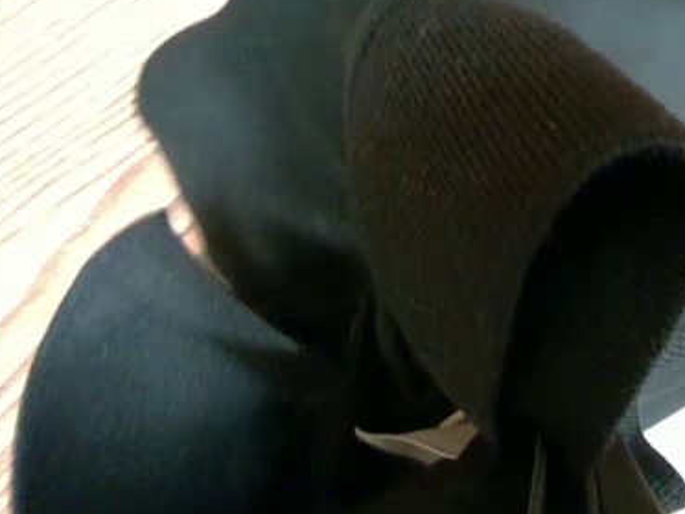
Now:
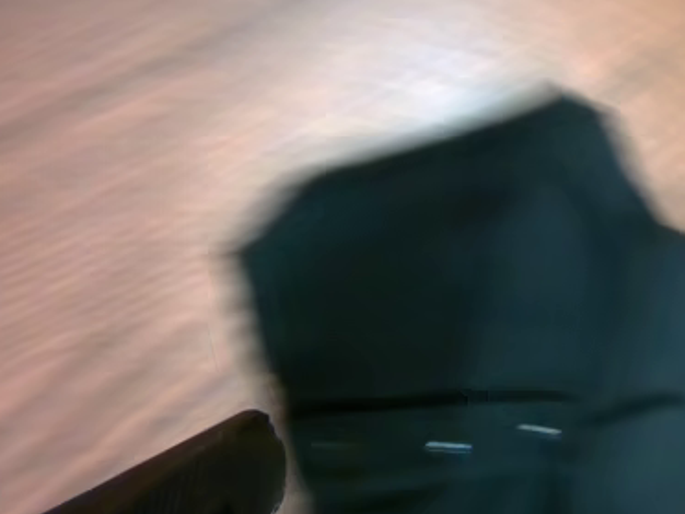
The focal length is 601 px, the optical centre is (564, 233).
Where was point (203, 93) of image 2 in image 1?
out of view
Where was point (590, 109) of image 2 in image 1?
out of view
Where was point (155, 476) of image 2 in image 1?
on the gripper
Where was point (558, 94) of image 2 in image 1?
out of view
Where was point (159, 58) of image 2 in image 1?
out of view
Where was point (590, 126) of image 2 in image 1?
out of view
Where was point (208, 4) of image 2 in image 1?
out of view
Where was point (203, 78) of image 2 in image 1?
out of view
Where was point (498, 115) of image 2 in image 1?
out of view
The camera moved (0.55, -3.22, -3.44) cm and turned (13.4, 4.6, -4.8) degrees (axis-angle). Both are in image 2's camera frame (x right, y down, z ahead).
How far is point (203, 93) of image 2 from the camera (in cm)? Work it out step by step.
Match in image 1: out of view, so can't triangulate
Estimated depth ~ 24.9 cm
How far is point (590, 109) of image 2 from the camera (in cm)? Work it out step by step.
Match in image 1: out of view, so can't triangulate
Estimated depth ~ 28.6 cm
